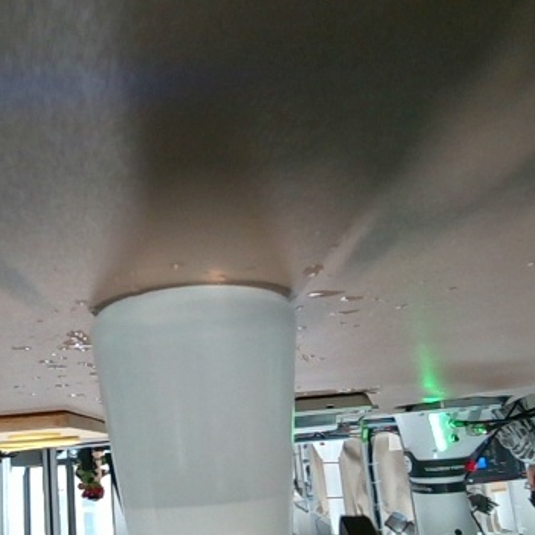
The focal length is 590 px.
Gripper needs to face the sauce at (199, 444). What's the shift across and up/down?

Approximately 0.9 centimetres to the right and 1.9 centimetres up.

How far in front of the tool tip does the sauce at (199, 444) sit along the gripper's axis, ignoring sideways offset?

About 1.1 centimetres along the axis.

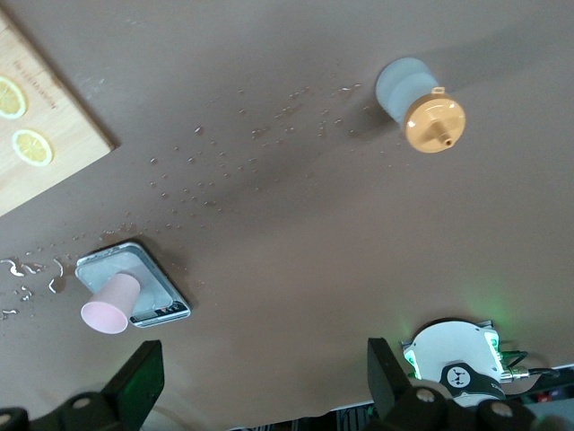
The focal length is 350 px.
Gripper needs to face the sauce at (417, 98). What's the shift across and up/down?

Approximately 13.9 centimetres to the right and 15.5 centimetres up.

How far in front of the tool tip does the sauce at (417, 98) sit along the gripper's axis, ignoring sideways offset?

About 19.3 centimetres along the axis.

